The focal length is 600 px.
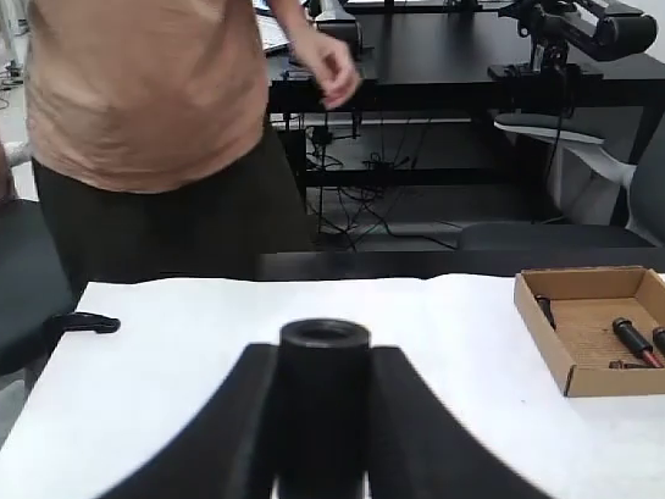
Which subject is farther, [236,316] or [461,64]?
[461,64]

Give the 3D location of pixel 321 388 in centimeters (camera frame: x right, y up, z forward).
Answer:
(-0.2, -2.5, 10.8)

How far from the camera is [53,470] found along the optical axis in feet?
1.683

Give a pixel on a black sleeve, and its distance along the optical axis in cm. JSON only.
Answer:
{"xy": [322, 414], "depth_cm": 10.9}

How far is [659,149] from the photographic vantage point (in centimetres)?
131.5

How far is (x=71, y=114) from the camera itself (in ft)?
2.450

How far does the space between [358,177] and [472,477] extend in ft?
7.867

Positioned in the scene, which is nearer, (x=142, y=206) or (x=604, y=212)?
(x=142, y=206)

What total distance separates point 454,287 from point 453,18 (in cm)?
153.8

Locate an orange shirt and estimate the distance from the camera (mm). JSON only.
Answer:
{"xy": [147, 71], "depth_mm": 712}

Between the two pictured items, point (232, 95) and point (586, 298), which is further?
point (232, 95)

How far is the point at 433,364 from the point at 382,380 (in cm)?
54.5

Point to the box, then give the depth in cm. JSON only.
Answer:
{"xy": [627, 380], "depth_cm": 58.1}

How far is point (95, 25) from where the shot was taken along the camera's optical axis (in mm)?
669

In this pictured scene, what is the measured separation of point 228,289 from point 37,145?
356 millimetres

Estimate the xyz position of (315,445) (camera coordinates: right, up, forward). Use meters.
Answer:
(-0.003, -0.035, 0.110)

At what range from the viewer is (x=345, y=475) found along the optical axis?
11.2 centimetres

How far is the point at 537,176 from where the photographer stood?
2.330 meters

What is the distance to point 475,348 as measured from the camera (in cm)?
64.7

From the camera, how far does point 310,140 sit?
2.854 metres
